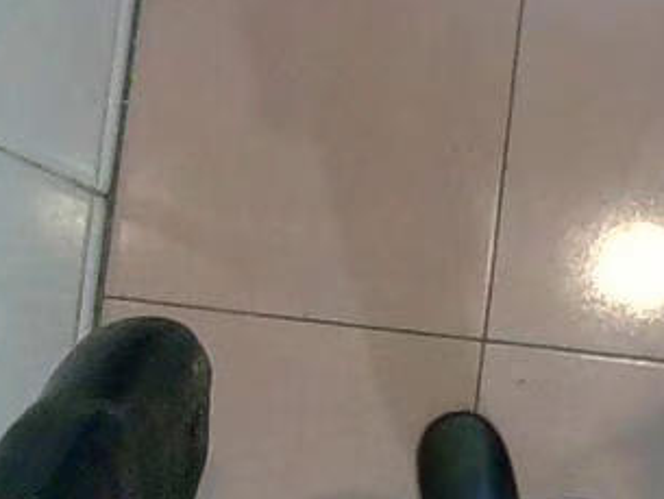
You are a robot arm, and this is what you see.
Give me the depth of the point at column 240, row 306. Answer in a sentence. The range from the camera to the point at column 240, row 306 is 65.3 cm.
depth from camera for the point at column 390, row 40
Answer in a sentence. The distance between the lens and the point at column 390, row 40 is 65.7 cm.
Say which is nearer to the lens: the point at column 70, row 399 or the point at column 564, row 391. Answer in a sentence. Looking at the point at column 70, row 399 and the point at column 564, row 391, the camera sits closer to the point at column 70, row 399.
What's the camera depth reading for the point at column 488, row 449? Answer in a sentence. Measured from the camera, the point at column 488, row 449 is 61.2 cm away.
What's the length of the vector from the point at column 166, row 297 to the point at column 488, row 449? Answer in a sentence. A straight line from the point at column 166, row 297 to the point at column 488, row 449 would be 25.7 cm long.
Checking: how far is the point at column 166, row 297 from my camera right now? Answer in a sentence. From where the picture was taken, the point at column 166, row 297 is about 66.2 cm away.
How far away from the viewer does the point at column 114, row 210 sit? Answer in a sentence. The point at column 114, row 210 lies at roughly 63.9 cm from the camera.
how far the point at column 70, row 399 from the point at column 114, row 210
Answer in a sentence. The actual distance between the point at column 70, row 399 and the point at column 114, row 210 is close to 57.4 cm.
